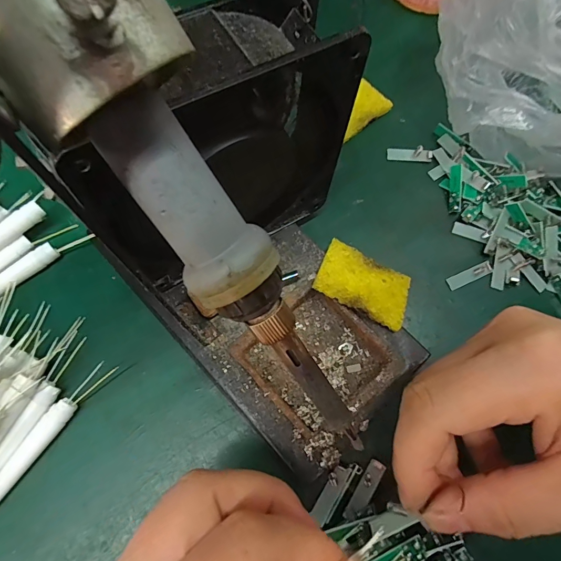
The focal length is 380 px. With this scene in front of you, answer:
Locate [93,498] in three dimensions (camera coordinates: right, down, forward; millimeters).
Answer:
(-98, 114, 196)

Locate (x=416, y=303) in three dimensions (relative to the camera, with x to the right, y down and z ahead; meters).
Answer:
(0.087, 0.015, 0.239)

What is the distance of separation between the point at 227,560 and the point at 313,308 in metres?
0.151

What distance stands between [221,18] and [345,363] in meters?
0.175

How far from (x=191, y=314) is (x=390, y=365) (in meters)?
0.117

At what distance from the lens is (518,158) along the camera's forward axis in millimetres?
257

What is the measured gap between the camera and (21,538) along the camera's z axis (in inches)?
7.36

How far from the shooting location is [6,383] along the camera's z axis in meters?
0.195

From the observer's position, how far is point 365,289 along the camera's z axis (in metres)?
0.222

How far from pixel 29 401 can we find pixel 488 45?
31.4 cm

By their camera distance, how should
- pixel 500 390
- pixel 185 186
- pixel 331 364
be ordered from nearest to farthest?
pixel 185 186 → pixel 500 390 → pixel 331 364

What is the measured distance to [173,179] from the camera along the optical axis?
78 millimetres

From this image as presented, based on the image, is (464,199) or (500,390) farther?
(464,199)

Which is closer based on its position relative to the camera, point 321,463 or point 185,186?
point 185,186

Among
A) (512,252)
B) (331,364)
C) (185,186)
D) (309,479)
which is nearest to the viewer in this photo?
(185,186)

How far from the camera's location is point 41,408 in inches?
7.88

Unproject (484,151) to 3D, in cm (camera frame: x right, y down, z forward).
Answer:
(14.0, -8.9, 25.8)

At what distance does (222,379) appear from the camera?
8.17 inches

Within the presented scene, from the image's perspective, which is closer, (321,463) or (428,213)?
(321,463)

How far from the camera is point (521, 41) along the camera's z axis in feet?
0.651

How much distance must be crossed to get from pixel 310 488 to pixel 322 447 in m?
0.020

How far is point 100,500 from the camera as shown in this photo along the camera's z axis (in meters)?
0.196

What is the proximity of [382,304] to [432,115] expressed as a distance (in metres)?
0.163
